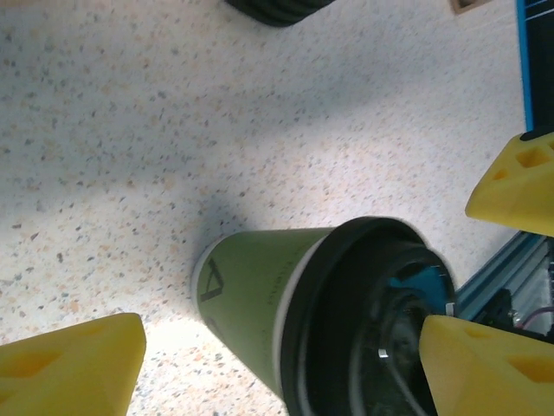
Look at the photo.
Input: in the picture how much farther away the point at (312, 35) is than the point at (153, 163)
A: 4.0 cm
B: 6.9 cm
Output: B
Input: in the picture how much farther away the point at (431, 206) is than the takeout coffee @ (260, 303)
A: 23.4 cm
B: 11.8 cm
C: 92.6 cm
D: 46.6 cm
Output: A
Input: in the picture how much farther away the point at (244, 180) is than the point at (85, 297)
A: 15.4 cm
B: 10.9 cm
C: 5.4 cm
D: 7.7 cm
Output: C
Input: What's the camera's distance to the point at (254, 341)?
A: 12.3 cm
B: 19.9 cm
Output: A
